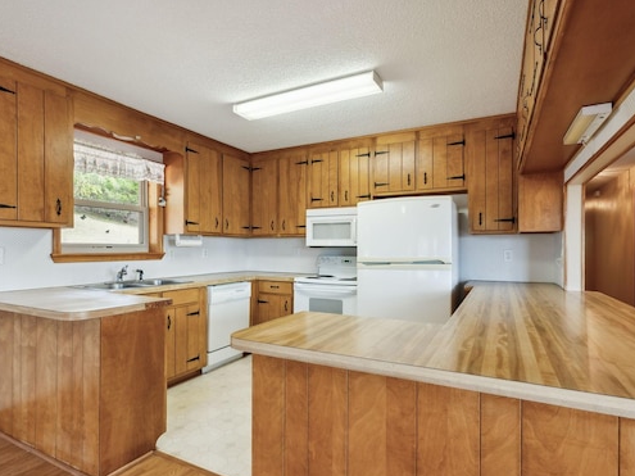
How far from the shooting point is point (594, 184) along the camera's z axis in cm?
622

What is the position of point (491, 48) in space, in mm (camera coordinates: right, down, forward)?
(980, -1061, 2067)

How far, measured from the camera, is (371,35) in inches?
77.1

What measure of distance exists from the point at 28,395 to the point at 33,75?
1977 mm

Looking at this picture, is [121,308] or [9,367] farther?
[9,367]

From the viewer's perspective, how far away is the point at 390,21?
1845 millimetres

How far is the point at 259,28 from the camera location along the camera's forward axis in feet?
6.25

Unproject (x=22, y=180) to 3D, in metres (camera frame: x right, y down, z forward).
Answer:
(-1.85, -0.36, 2.31)

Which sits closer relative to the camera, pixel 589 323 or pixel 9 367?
pixel 589 323

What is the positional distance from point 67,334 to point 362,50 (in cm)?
222

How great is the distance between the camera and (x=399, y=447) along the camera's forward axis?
3.40 ft

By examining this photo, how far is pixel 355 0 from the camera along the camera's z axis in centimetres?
170

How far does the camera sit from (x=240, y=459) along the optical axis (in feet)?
6.46

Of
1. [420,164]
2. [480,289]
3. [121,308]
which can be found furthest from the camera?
[420,164]

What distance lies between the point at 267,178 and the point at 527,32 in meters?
3.02

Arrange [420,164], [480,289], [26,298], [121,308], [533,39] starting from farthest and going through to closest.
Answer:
[420,164] > [480,289] > [26,298] > [121,308] > [533,39]

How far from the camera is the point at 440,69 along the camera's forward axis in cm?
232

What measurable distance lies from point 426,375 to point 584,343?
67 cm

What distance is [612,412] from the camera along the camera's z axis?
0.74 metres

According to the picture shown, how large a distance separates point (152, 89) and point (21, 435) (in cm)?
235

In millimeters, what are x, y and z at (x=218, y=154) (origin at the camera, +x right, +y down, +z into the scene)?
(-1064, -893, 3962)

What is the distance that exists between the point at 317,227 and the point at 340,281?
2.28 feet

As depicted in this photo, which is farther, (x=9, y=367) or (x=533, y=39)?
(x=9, y=367)
